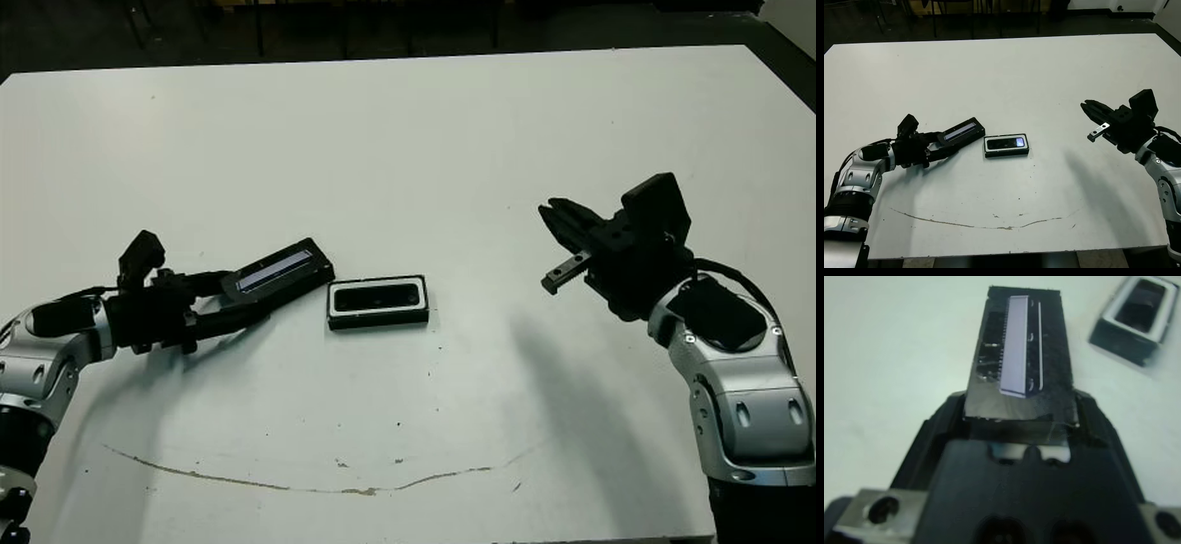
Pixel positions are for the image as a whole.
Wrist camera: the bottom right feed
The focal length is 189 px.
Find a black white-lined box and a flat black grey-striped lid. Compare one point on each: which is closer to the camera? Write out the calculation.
Black white-lined box: at (1135, 314), depth ~ 15.0 cm
Flat black grey-striped lid: at (1021, 351), depth ~ 10.5 cm
Compare the depths: 10.5 < 15.0
Answer: flat black grey-striped lid
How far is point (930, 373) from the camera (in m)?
0.136
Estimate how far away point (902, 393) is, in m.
0.127
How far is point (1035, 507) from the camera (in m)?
0.044
